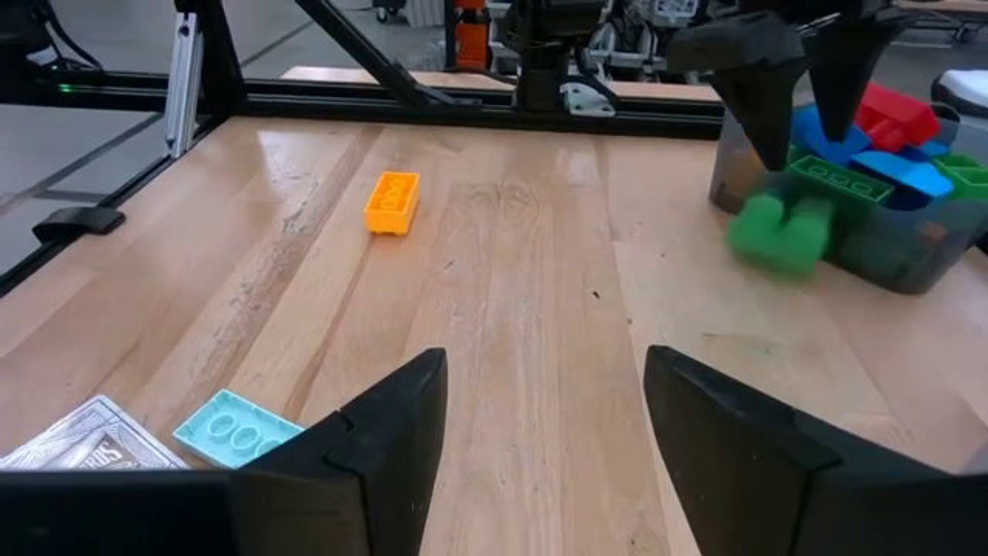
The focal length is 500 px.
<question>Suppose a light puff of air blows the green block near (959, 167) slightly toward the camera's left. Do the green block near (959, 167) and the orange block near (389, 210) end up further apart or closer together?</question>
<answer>closer together</answer>
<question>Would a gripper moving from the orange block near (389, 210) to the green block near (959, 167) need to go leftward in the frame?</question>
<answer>no</answer>
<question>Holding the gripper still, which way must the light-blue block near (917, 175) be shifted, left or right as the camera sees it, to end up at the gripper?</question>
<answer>left</answer>
